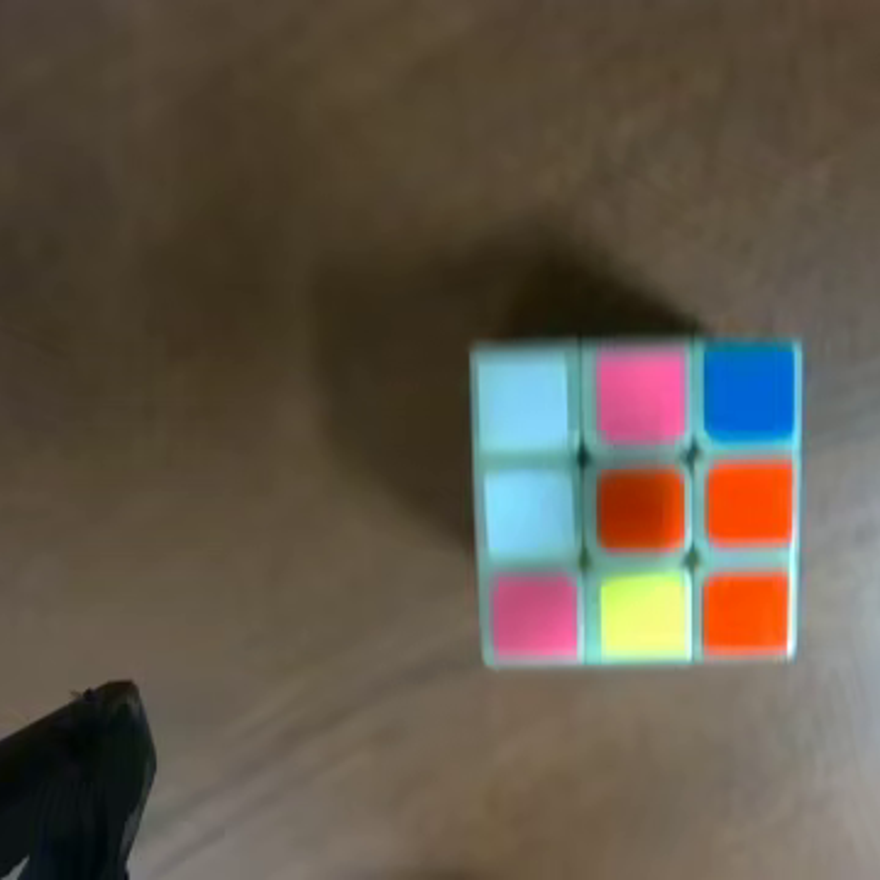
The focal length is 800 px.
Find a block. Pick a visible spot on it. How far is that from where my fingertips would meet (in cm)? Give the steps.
Where the fingertips would meet: at (529, 728), depth ~ 9.5 cm
Block: at (644, 597), depth ~ 13.8 cm
Forward = object depth - fingertip depth = 13.8 - 9.5 = 4.3 cm
Right of the fingertips ~ 2.0 cm
Down from the fingertips ~ -0.7 cm
Straight-line distance = sqrt(forward**2 + right**2 + down**2) = sqrt(4.3**2 + 2.0**2 + (-0.7)**2) = 4.8 cm
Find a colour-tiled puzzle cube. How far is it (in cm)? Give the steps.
Position in the image: (639, 455)
Edges: (477, 505), (797, 498)
Size in the image = sqrt((797 - 477)**2 + (505 - 498)**2) = 320 px
Physical size ~ 5.5 cm
Distance from the camera = focal length * physical size / size in the image = 800 * 5.5 / 320 = 13.8 cm
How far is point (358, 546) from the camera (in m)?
0.20
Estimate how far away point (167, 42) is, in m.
0.18
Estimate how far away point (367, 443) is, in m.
0.19
